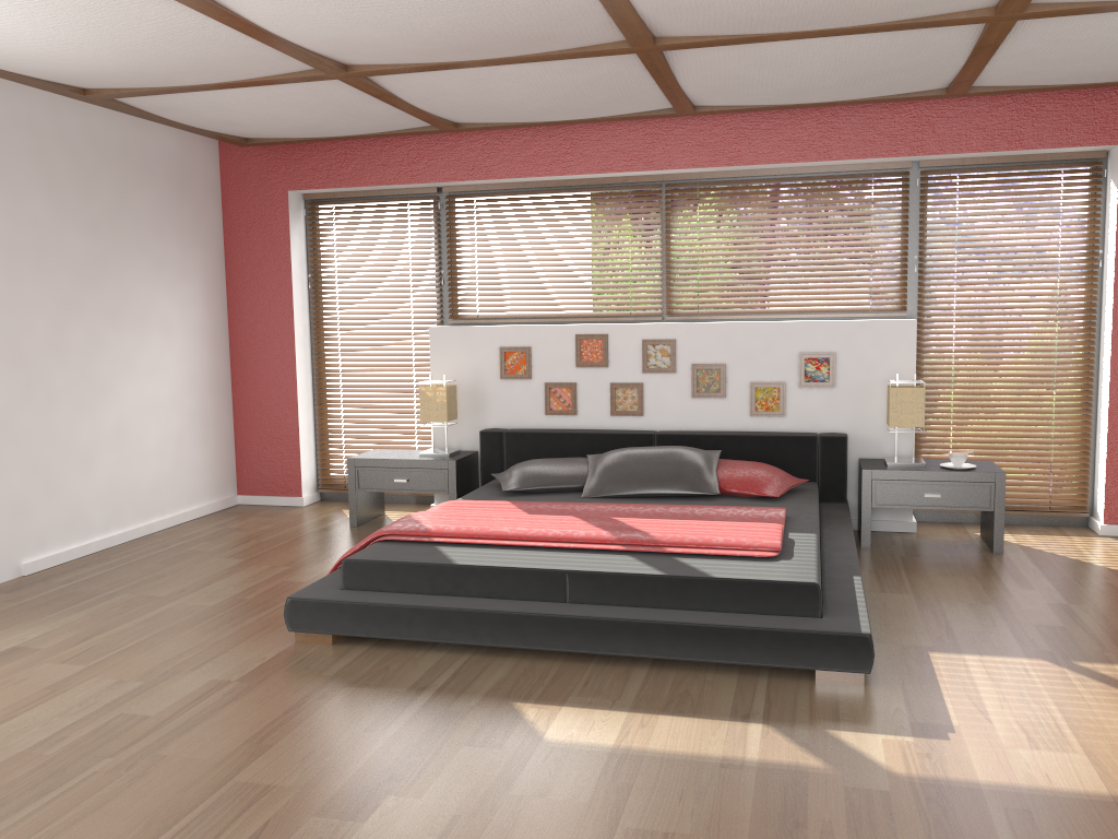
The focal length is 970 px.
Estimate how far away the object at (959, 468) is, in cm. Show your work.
Endpoints: (940, 465), (976, 466)
Physical span ≈ 19.0 cm
Span in the image = sqrt((976 - 940)^2 + (466 - 465)^2) = 36 px
Depth = focal length * physical span / span in the image = 970 * 19.0 / 36 = 511.9 cm
